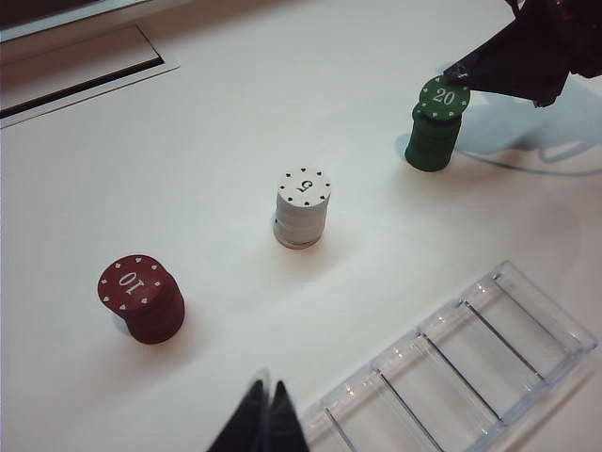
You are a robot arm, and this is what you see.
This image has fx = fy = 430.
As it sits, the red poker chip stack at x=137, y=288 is five centimetres tall.
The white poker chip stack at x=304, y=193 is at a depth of thirty centimetres.
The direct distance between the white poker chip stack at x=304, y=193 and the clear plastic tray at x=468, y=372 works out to sixteen centimetres.
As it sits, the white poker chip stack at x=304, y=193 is five centimetres tall.
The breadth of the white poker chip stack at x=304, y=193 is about four centimetres.
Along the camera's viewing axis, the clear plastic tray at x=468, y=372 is twenty-eight centimetres out.
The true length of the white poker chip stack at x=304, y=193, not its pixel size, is six centimetres.
